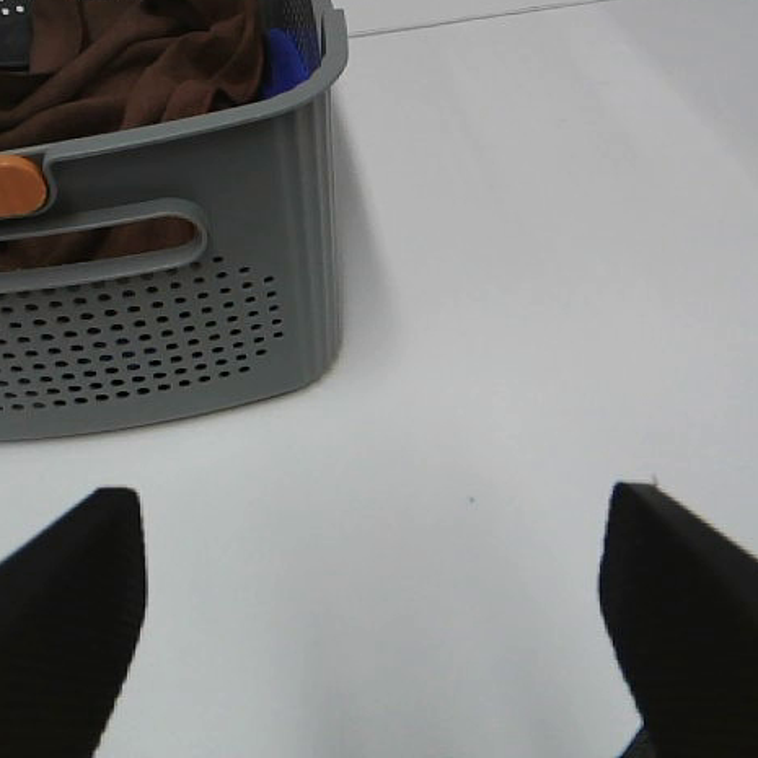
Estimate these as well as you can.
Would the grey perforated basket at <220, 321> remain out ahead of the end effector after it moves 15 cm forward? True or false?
true
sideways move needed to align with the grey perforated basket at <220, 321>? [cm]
left 6.8
